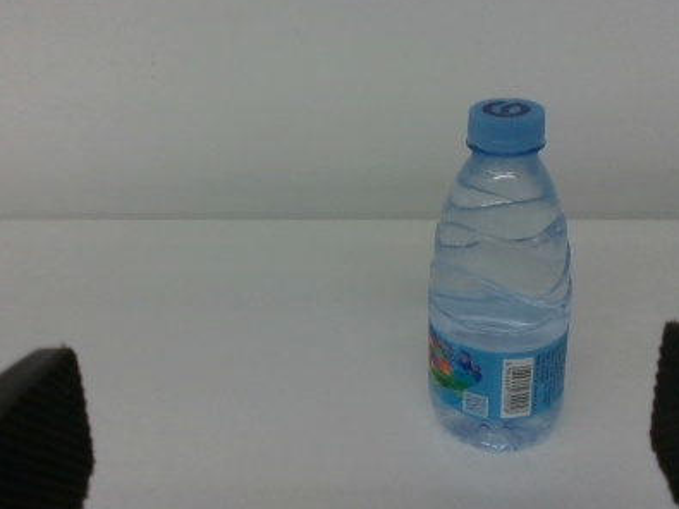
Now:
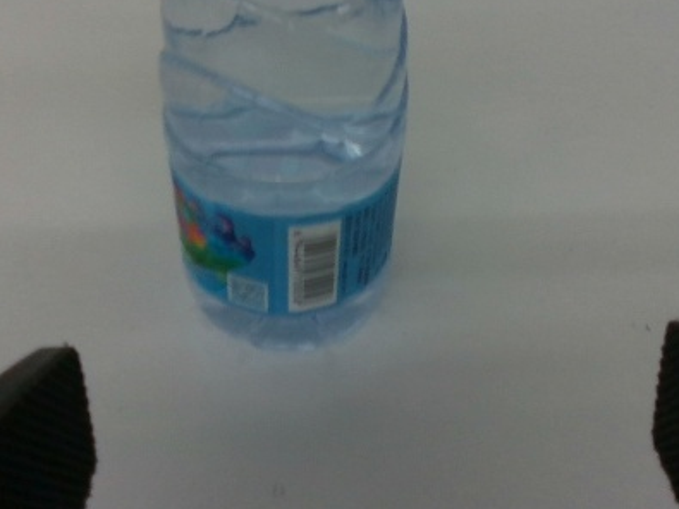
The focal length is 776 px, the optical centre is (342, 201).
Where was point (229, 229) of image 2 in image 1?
[467, 361]
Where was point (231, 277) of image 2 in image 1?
[465, 393]
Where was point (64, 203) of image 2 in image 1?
[342, 359]
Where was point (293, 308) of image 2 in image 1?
[503, 415]
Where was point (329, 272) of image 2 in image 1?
[526, 392]
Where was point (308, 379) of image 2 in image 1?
[510, 473]
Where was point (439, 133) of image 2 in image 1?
[595, 322]
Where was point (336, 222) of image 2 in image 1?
[531, 358]
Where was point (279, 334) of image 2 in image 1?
[492, 435]
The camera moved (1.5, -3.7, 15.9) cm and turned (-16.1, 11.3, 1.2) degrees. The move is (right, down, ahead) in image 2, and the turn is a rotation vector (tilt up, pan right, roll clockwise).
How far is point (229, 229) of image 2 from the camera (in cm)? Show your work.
Match in image 1: (467, 361)
Lens distortion: small
Without the rotation = (467, 361) rotated by (16.1, -11.3, -1.2) degrees = (312, 138)
Disparity in y = 138 - 229 = -91 px
Pixels from centre = 138 - 201 = -63 px
Depth = (focal length * move down - pixels from centre * move ahead) / disparity = (776 * (-3.7) - (-63) * 15.9) / (-91) = (-2871.2 - (-1001.7)) / (-91) = -1869.5 / (-91) = 20.5 cm
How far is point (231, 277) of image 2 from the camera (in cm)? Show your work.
Match in image 1: (465, 393)
Lens distortion: small
Without the rotation = (465, 393) rotated by (16.1, -11.3, -1.2) degrees = (310, 169)
Disparity in y = 169 - 277 = -108 px
Pixels from centre = 169 - 201 = -32 px
Depth = (focal length * move down - pixels from centre * move ahead) / disparity = (776 * (-3.7) - (-32) * 15.9) / (-108) = (-2871.2 - (-508.8)) / (-108) = -2362.4 / (-108) = 21.9 cm
